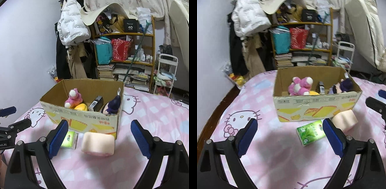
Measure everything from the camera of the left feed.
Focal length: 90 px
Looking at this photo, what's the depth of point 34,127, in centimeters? 30.4 cm
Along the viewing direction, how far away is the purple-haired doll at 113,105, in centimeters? 21.3 cm
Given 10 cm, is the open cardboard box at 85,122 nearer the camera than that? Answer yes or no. no
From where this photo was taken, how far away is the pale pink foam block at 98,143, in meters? 0.189 m
